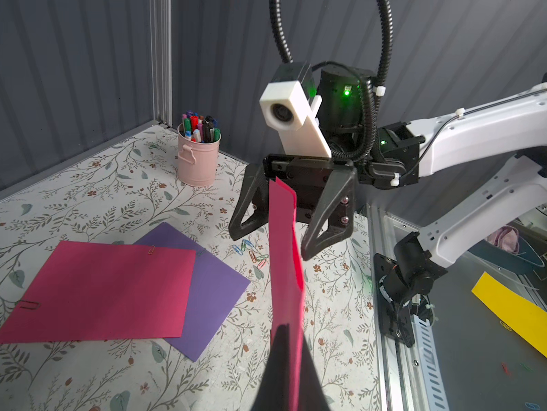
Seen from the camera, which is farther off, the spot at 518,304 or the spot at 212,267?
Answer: The spot at 518,304
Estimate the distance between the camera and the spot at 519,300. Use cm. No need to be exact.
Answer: ~59 cm
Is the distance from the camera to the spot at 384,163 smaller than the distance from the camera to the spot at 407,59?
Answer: Yes
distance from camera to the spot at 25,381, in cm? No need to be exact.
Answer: ~28 cm
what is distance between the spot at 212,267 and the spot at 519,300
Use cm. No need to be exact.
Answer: ~82 cm
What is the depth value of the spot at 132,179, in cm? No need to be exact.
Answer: ~54 cm
